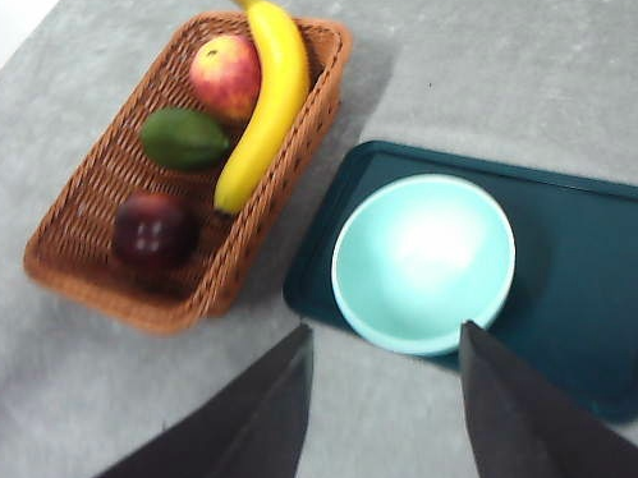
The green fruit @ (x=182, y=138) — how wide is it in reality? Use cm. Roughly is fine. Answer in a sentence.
The green fruit @ (x=182, y=138) is approximately 7 cm in width.
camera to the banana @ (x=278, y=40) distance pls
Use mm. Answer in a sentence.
From the lens, the banana @ (x=278, y=40) is about 487 mm away.
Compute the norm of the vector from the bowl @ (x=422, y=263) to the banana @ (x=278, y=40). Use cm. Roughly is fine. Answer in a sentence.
Between the bowl @ (x=422, y=263) and the banana @ (x=278, y=40), the distance is 23 cm.
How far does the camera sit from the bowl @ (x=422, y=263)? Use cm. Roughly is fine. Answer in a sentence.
The camera sees the bowl @ (x=422, y=263) at a depth of 42 cm.
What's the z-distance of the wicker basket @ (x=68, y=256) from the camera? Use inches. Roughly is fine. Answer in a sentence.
The distance between the lens and the wicker basket @ (x=68, y=256) is 19 in.
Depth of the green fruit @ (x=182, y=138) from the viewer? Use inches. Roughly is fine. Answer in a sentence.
Measured from the camera, the green fruit @ (x=182, y=138) is 19 in away.
